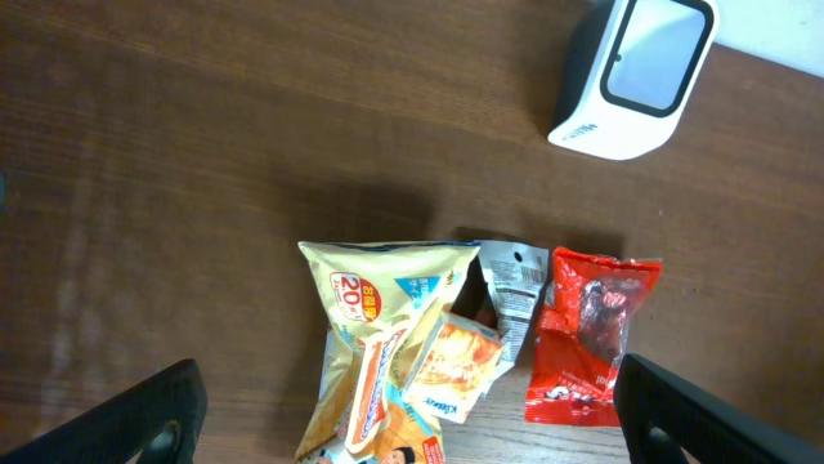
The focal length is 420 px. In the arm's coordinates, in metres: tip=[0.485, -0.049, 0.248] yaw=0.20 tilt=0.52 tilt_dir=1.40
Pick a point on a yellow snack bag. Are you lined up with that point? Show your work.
Yellow snack bag: pixel (388, 284)
Where the gripper would land: (352, 290)
Offset right in the picture ≈ 0.024 m
Offset up in the picture ≈ 0.004 m
Picture right, in the arm's axes = (cos(yaw), sin(yaw)) = (cos(0.20), sin(0.20)) = (0.980, 0.199)
Picture up, in the arm's axes = (-sin(yaw), cos(yaw)) = (-0.199, 0.980)
Move = offset right × picture right + offset up × picture up = 0.024 × (0.980, 0.199) + 0.004 × (-0.199, 0.980) = (0.023, 0.009) m
Target = tip + move = (0.485, -0.049) + (0.023, 0.009) = (0.508, -0.040) m
Distance to move = √(0.023² + 0.009²) = 0.025 m
Lined up (within 0.02 m)? 0.025 ≥ 0.02, so no
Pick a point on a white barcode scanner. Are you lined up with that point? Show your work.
White barcode scanner: pixel (641, 39)
Where the gripper would land: (352, 290)
Offset right in the picture ≈ 0.213 m
Offset up in the picture ≈ 0.189 m
Picture right, in the arm's axes = (cos(yaw), sin(yaw)) = (cos(0.20), sin(0.20)) = (0.980, 0.199)
Picture up, in the arm's axes = (-sin(yaw), cos(yaw)) = (-0.199, 0.980)
Move = offset right × picture right + offset up × picture up = 0.213 × (0.980, 0.199) + 0.189 × (-0.199, 0.980) = (0.171, 0.228) m
Target = tip + move = (0.485, -0.049) + (0.171, 0.228) = (0.656, 0.179) m
Distance to move = √(0.171² + 0.228²) = 0.285 m
Lined up (within 0.02 m)? 0.285 ≥ 0.02, so no
